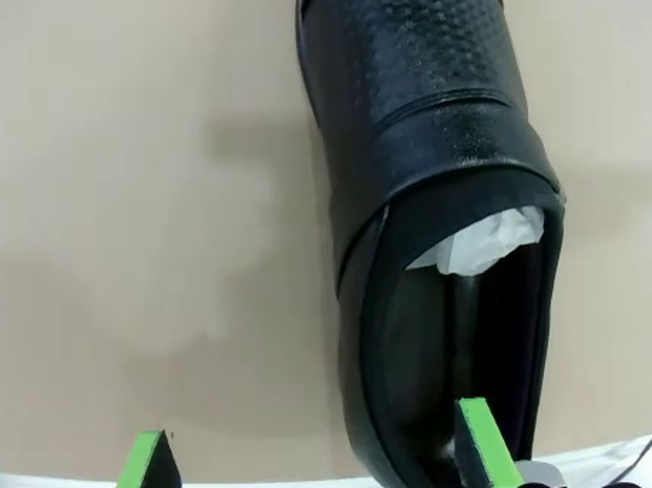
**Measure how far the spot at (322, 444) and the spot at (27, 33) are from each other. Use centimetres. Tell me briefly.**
Just about 23.7 cm.

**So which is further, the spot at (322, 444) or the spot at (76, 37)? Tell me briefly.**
The spot at (322, 444), by depth.

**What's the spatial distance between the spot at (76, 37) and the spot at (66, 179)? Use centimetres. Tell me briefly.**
approx 6.2 cm

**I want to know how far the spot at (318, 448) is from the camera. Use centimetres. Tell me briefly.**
I'd estimate 24.1 cm.

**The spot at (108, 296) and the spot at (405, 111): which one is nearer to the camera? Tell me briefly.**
The spot at (405, 111) is nearer.

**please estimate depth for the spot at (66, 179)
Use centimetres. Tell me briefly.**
20.0 cm or so.

